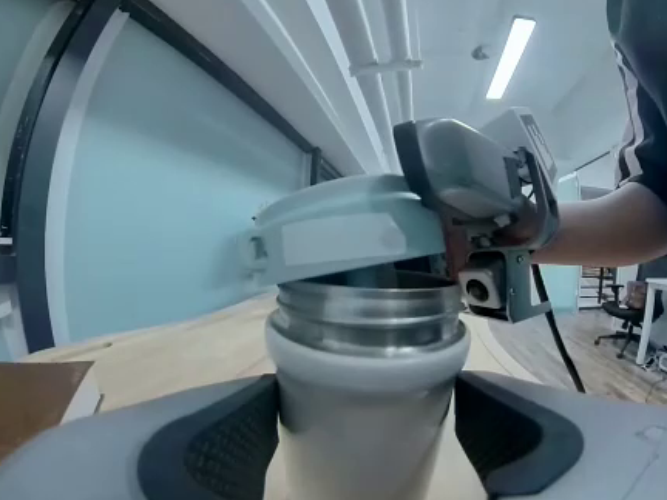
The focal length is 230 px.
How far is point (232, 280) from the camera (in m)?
1.112
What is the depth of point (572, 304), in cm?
301.6
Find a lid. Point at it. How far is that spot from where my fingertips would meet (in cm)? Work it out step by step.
Where the fingertips would meet: pixel (380, 373), depth ≈ 11.0 cm
Lid: pixel (351, 222), depth ≈ 7.0 cm
Forward = object depth - fingertip depth = 7.0 - 11.0 = -4.0 cm
Right of the fingertips ≈ -1.2 cm
Down from the fingertips ≈ -6.6 cm
Distance = √(forward² + right² + down²) = √((-4.0)² + (-1.2)² + (-6.6)²) = 7.8 cm
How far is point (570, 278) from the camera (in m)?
3.030
